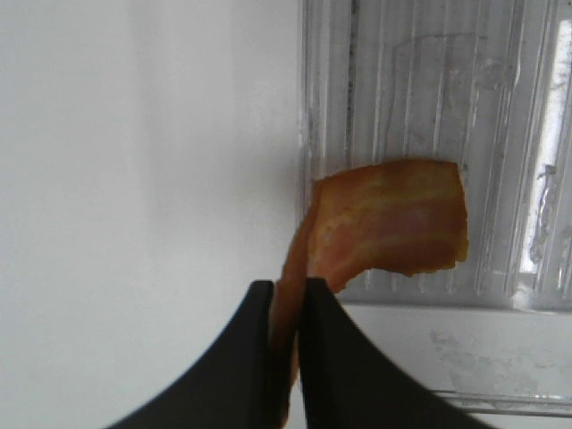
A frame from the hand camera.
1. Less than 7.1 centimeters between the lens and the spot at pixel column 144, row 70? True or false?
false
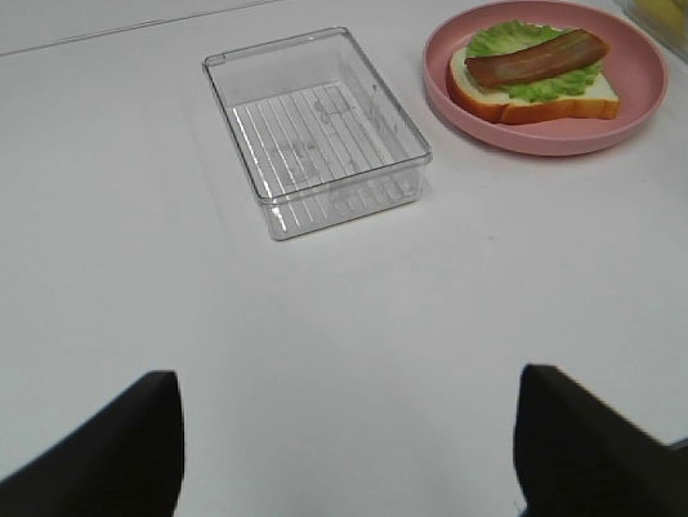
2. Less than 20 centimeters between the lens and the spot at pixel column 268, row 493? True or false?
false
